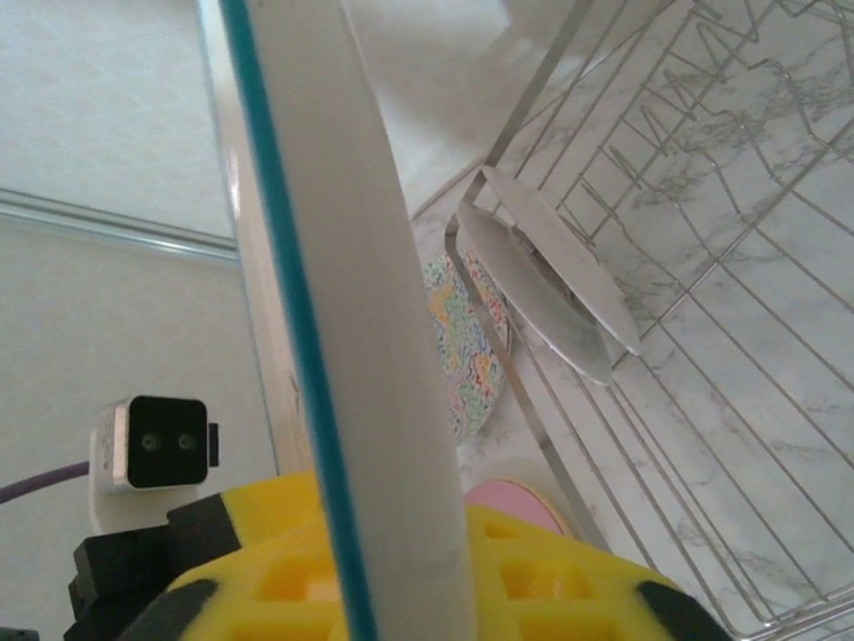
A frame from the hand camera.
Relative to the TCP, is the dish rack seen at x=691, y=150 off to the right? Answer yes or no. Yes.
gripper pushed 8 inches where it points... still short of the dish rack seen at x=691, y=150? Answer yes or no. Yes.
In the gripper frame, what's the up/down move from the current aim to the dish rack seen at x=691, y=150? 1.0 inches up.
